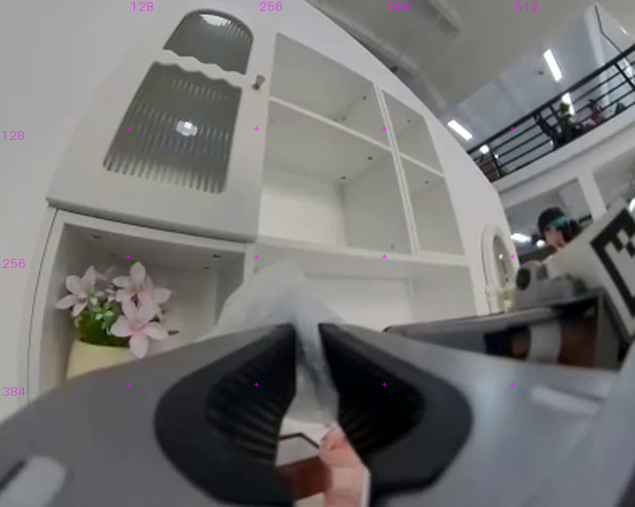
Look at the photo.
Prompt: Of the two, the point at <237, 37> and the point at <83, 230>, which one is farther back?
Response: the point at <237, 37>

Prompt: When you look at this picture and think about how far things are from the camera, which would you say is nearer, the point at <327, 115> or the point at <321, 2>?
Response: the point at <327, 115>

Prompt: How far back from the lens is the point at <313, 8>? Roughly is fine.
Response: 119 centimetres

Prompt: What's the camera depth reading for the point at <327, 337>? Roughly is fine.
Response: 11 centimetres

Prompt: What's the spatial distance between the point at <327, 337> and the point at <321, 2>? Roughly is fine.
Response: 542 centimetres

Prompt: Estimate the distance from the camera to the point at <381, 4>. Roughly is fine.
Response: 306 centimetres

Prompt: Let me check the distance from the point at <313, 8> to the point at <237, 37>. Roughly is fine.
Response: 145 centimetres

